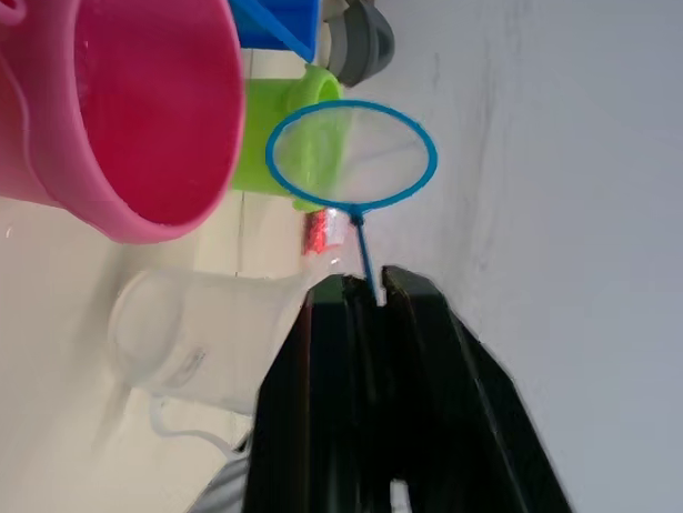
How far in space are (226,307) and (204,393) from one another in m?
0.056

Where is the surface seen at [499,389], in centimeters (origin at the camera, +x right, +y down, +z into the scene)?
(2.3, 1.9, 6.2)

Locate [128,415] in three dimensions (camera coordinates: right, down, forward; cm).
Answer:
(-15.0, 11.2, 30.1)

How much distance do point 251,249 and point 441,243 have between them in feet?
1.329

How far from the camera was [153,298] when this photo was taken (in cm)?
27.9

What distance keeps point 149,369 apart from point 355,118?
20.3 centimetres

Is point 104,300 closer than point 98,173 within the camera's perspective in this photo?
No

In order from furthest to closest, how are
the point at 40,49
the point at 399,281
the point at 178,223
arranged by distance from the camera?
the point at 178,223 → the point at 40,49 → the point at 399,281

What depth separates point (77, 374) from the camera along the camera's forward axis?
0.259m

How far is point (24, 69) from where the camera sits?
108 millimetres

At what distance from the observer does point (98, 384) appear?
274mm

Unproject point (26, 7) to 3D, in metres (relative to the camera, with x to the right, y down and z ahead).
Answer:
(-0.076, -0.060, 0.102)

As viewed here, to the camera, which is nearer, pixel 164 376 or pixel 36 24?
pixel 36 24

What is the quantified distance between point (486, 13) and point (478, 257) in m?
0.393

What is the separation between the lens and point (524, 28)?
67.2cm

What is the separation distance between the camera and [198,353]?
0.875 ft

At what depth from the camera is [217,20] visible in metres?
0.177

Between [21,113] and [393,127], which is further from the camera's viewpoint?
[393,127]

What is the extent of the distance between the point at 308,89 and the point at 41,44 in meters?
0.222

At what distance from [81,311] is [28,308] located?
0.034 m

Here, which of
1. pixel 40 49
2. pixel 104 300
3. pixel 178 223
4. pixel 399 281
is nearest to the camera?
pixel 399 281

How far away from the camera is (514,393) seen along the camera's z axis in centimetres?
6.3

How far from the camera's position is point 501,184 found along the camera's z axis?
71.1cm
